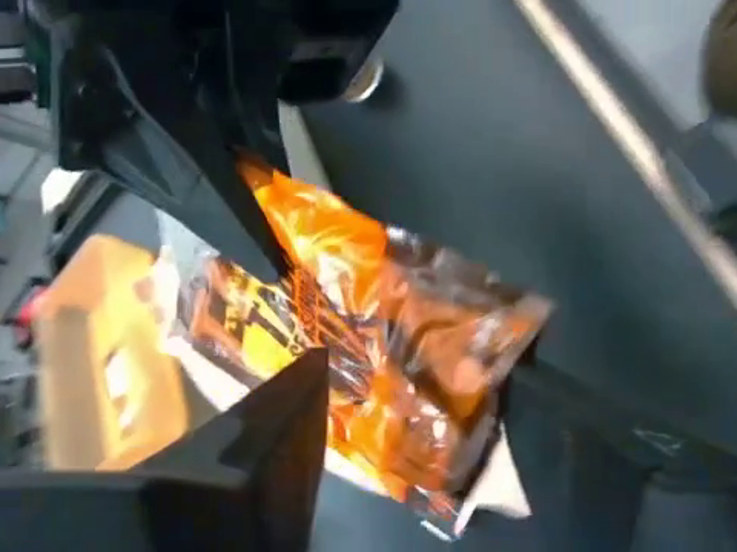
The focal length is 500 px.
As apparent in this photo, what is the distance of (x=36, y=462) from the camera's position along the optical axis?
275.6cm

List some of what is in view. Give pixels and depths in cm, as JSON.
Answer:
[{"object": "packet", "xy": [381, 338], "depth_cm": 11.8}]

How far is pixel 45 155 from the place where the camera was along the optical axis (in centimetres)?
329.3

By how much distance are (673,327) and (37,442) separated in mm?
3368

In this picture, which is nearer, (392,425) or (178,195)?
(392,425)

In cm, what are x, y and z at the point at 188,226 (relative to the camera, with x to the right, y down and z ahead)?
(-5.4, -1.5, 14.9)

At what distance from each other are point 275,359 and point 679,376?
0.757 feet

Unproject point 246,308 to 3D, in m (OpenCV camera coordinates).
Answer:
(-0.038, 0.010, 0.155)

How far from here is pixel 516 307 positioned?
0.344 ft

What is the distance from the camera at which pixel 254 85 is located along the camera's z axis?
0.496 ft

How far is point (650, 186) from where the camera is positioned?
0.289m

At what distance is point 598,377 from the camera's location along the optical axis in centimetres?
29.1

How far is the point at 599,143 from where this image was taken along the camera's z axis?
0.311 m

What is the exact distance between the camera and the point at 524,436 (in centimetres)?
9.1

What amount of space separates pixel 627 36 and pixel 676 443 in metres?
0.326

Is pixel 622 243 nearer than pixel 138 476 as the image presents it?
No

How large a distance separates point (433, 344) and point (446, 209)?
0.271m
